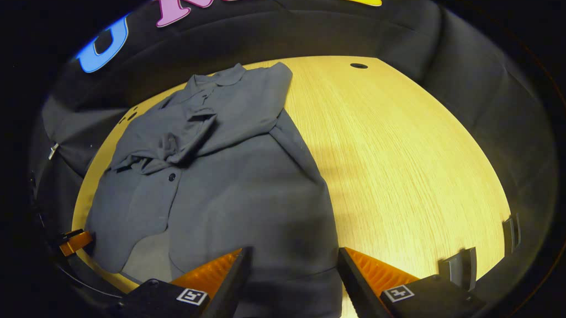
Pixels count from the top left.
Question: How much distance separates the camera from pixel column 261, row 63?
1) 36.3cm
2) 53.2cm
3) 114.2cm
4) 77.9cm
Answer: 2) 53.2cm

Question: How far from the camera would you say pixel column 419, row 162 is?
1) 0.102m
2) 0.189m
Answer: 2) 0.189m

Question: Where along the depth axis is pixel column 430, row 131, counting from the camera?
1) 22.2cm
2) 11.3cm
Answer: 1) 22.2cm

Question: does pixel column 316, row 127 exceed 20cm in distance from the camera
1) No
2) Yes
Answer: 2) Yes

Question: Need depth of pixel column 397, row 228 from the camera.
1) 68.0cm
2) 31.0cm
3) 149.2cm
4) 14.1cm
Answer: 4) 14.1cm

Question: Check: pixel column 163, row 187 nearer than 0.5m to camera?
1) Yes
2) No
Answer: 1) Yes

